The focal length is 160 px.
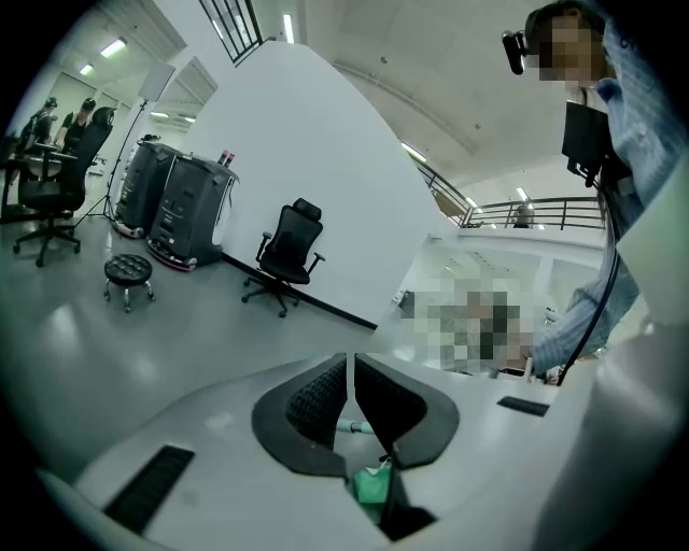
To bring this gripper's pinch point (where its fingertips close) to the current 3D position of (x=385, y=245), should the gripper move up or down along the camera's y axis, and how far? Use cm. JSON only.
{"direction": "up", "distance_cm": 43.5}

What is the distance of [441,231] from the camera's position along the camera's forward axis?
392.7 centimetres

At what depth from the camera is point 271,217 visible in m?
1.796

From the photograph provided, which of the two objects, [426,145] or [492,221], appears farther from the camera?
[426,145]

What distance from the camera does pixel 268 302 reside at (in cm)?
160.9

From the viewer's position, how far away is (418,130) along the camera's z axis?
14.663 ft

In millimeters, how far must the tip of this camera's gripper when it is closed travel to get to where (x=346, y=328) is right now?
1961

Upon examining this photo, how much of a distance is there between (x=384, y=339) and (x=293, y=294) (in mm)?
1414

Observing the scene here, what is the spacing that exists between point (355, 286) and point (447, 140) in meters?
6.294

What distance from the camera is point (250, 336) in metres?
1.061

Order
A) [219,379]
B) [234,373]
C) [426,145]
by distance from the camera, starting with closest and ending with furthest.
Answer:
[219,379]
[234,373]
[426,145]

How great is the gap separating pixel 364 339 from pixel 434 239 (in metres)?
4.175

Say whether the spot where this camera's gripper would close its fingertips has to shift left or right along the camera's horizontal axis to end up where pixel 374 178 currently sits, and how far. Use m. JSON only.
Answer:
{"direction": "right", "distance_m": 0.350}

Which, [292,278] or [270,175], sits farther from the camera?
[270,175]

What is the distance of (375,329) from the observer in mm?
2333

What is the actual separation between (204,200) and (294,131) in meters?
1.331

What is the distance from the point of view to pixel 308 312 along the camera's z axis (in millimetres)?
1871

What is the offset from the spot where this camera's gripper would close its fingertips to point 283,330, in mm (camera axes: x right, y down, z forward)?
(-545, 435, 1222)

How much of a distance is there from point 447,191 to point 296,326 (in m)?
4.689

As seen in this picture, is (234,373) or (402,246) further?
(402,246)

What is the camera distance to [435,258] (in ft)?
16.229

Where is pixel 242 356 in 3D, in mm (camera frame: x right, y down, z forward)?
(-649, 519, 870)

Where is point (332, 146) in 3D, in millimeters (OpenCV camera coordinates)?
(-159, -1557, 1673)

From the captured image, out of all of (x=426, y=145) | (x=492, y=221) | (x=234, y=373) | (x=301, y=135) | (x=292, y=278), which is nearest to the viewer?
(x=234, y=373)

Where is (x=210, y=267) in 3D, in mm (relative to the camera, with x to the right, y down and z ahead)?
(-1528, -87, 1541)

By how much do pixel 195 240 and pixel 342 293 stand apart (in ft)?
5.803

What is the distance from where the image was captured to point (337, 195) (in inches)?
72.33
